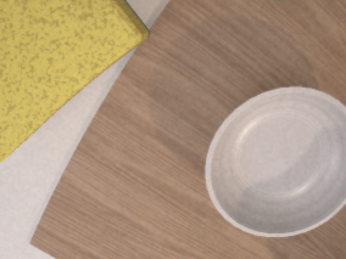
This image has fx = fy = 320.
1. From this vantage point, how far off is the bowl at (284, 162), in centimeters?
About 18.9cm from the camera.
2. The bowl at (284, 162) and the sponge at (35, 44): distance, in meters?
Roughly 0.156m.
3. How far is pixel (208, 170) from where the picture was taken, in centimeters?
About 17.2cm.
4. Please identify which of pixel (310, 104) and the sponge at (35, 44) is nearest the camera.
Should be the sponge at (35, 44).
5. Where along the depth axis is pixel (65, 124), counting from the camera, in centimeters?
It's about 19.4cm away.
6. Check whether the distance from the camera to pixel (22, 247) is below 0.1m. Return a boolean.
false
